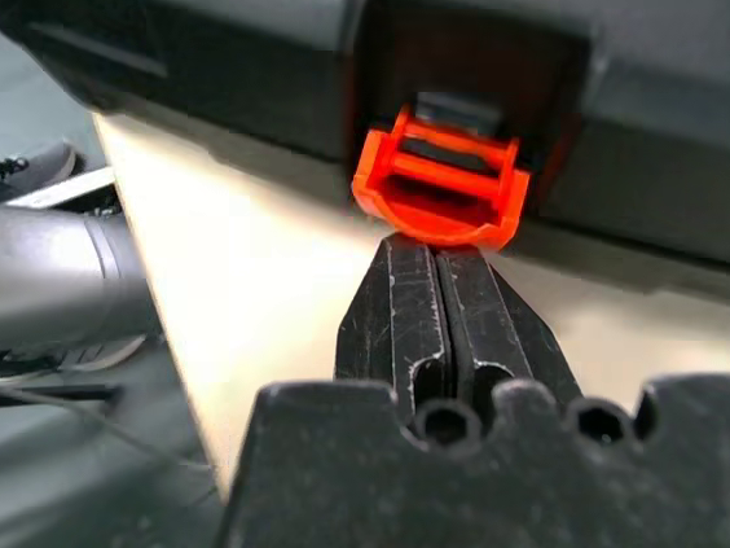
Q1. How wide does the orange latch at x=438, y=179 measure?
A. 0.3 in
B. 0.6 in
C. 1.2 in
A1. C

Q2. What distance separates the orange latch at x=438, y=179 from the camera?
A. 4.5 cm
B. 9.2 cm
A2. B

